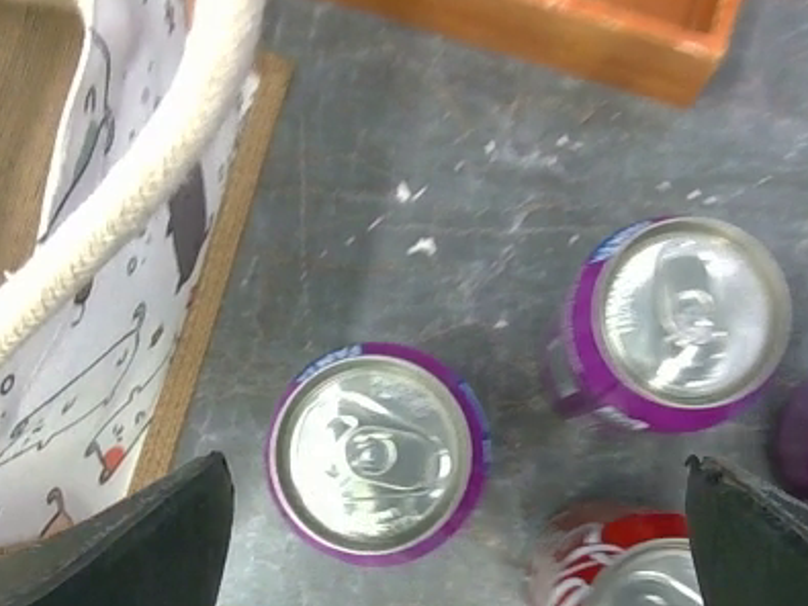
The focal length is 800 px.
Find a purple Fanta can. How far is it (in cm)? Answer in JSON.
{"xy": [674, 334], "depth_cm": 22.1}
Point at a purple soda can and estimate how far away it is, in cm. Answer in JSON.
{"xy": [377, 443], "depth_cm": 21.6}
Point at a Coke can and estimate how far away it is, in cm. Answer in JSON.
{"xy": [614, 584], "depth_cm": 21.2}
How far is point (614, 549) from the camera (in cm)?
21.9
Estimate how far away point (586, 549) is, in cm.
22.5
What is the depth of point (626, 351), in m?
0.221
